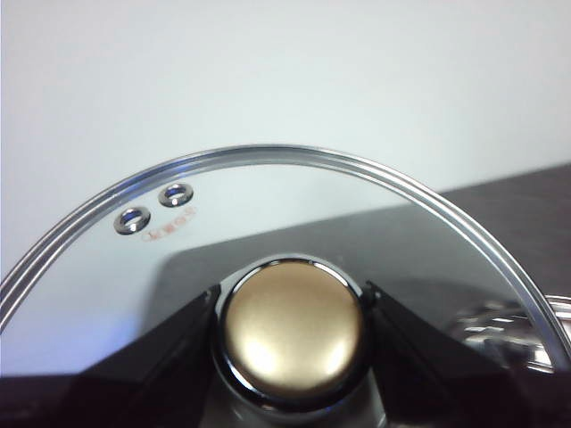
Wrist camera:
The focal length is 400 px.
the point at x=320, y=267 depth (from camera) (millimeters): 119
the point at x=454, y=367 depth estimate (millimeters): 81
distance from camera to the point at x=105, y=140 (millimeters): 725
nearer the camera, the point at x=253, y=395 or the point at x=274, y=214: point at x=253, y=395
